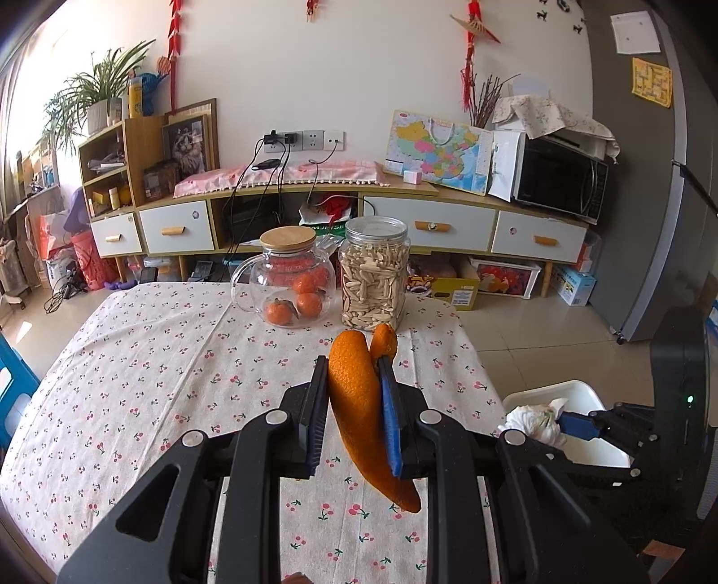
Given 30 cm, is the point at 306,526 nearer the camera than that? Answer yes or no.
yes
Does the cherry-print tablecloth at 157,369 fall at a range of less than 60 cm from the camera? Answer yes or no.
yes
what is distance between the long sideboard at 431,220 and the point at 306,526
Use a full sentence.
The segment joining the long sideboard at 431,220 and the point at 306,526 has a length of 90.6 cm.
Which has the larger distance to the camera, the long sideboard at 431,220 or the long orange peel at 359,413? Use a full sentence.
Of the long sideboard at 431,220 and the long orange peel at 359,413, the more distant from the viewpoint is the long sideboard.
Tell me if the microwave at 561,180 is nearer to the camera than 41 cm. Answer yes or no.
no
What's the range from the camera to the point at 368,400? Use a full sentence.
The distance from the camera to the point at 368,400 comes out to 9.7 cm.
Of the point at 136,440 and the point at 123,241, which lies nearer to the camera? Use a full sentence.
Between the point at 136,440 and the point at 123,241, the one closer to the camera is the point at 136,440.
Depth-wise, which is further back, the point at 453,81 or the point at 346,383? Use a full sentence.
Of the point at 453,81 and the point at 346,383, the camera is farther from the point at 453,81.
